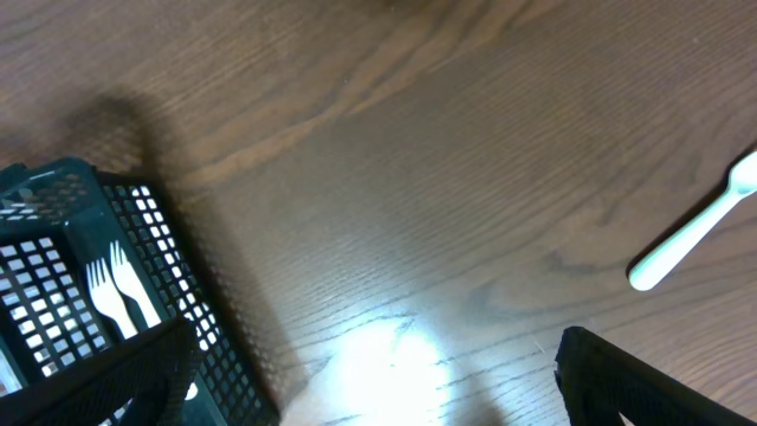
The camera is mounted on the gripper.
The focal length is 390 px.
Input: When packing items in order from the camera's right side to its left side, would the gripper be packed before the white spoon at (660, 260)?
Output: No
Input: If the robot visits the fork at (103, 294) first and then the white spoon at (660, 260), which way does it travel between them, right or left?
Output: Right
